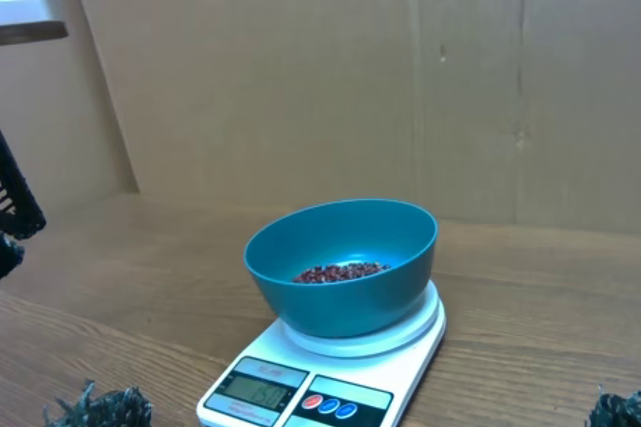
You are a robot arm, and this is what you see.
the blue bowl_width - 0.14 meters
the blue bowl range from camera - 0.47 meters
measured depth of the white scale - 0.34 meters
